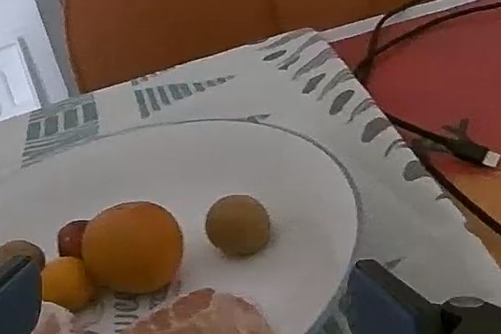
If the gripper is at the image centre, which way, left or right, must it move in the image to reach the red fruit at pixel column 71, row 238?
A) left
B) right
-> A
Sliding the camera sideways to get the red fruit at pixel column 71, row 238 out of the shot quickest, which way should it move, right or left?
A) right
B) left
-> A
